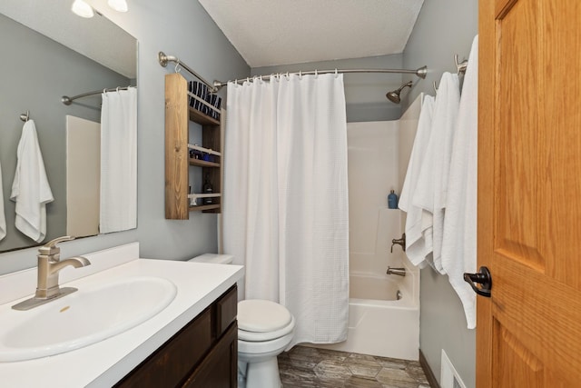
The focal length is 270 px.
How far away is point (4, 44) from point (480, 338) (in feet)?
5.47

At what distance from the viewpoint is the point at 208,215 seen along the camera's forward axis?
2008 mm

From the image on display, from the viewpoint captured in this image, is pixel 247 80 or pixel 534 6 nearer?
pixel 534 6

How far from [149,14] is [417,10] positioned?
1.75m

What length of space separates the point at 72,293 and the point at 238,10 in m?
1.97

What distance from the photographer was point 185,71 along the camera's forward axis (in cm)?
170

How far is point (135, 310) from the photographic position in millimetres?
901

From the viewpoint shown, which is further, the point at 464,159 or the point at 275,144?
the point at 275,144

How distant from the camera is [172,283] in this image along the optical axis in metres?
0.92

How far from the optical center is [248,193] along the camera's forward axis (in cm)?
197

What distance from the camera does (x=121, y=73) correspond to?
1.21 meters

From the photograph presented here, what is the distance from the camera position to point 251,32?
85.7 inches

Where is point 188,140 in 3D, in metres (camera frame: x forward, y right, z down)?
(1.60, -0.61, -0.32)

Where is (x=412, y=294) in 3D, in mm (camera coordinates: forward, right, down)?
(2027, 927, 765)

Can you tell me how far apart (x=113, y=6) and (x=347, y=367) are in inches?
95.0

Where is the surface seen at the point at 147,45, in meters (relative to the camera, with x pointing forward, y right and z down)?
(1.38, -0.74, -0.76)

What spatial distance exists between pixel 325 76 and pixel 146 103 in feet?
3.77

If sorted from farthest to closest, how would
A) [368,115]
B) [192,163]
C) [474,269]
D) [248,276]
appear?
[368,115], [248,276], [192,163], [474,269]

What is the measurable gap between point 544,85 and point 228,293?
1088 mm

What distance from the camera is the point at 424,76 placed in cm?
176

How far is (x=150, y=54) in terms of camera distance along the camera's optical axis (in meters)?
1.40

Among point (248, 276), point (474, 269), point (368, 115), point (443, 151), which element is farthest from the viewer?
point (368, 115)

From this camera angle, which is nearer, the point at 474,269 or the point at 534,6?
the point at 534,6
